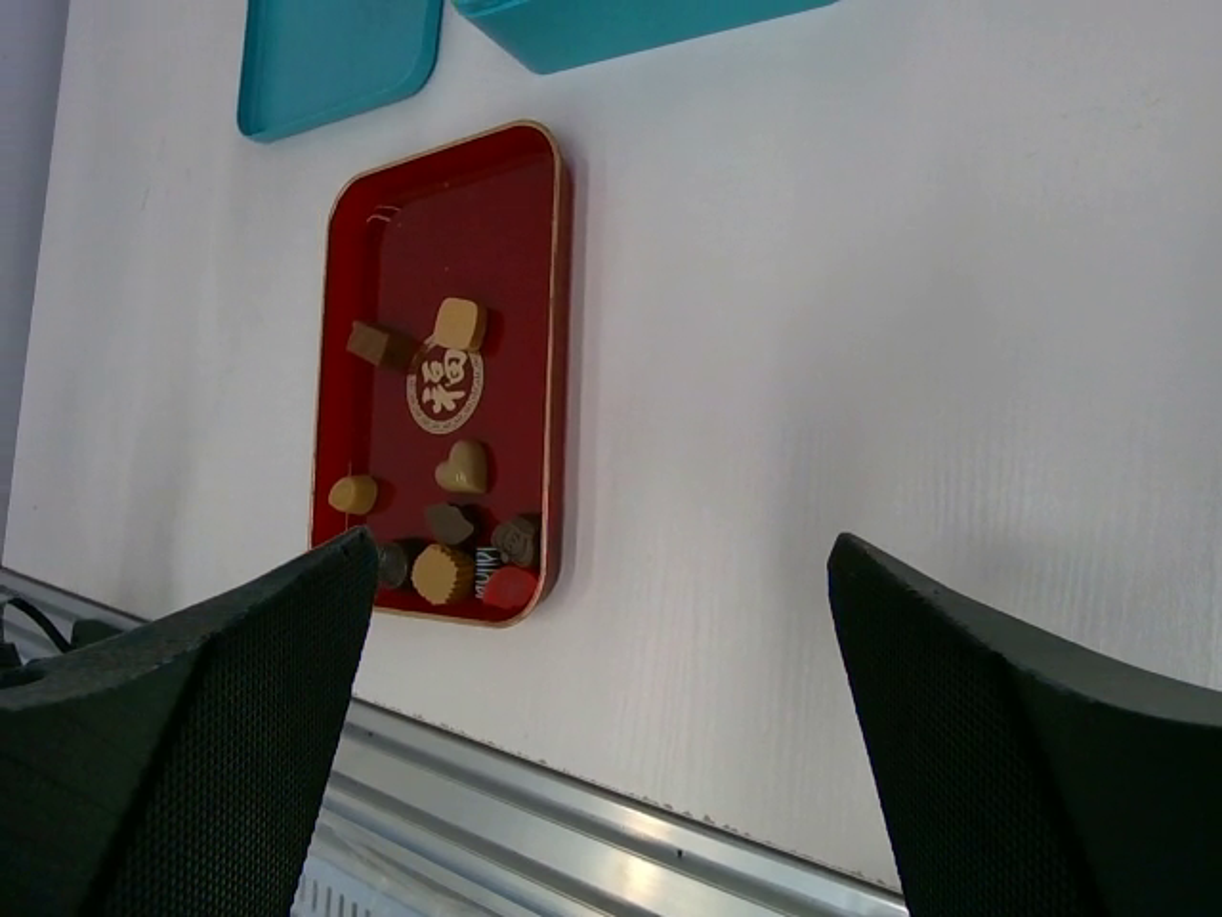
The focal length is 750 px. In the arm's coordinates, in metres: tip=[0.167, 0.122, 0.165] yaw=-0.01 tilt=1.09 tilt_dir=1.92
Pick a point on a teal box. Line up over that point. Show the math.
Teal box: pixel (554, 37)
Where the gripper would land: (840, 545)
Offset right in the image: about -0.115 m
Offset up in the image: about 0.230 m
Image right, in the arm's axes = (cos(yaw), sin(yaw)) = (cos(-0.01), sin(-0.01)) = (1.000, -0.010)
Image up, in the arm's axes = (-sin(yaw), cos(yaw)) = (0.010, 1.000)
Move = offset right * image right + offset up * image up = -0.115 * (1.000, -0.010) + 0.230 * (0.010, 1.000) = (-0.113, 0.231) m
Target = tip + move = (0.167, 0.122) + (-0.113, 0.231) = (0.054, 0.353) m
Distance to move = sqrt((-0.113)^2 + 0.231^2) = 0.257 m
Lined up to begin with (within 0.02 m)? 0.257 >= 0.02, so no
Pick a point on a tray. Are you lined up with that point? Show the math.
Tray: pixel (468, 220)
Where the gripper would land: (840, 545)
Offset right in the image: about -0.191 m
Offset up in the image: about 0.169 m
Image right, in the arm's axes = (cos(yaw), sin(yaw)) = (cos(-0.01), sin(-0.01)) = (1.000, -0.010)
Image up, in the arm's axes = (-sin(yaw), cos(yaw)) = (0.010, 1.000)
Move = offset right * image right + offset up * image up = -0.191 * (1.000, -0.010) + 0.169 * (0.010, 1.000) = (-0.189, 0.171) m
Target = tip + move = (0.167, 0.122) + (-0.189, 0.171) = (-0.022, 0.293) m
Distance to move = sqrt((-0.189)^2 + 0.171^2) = 0.255 m
Lined up (within 0.02 m)? 0.255 >= 0.02, so no
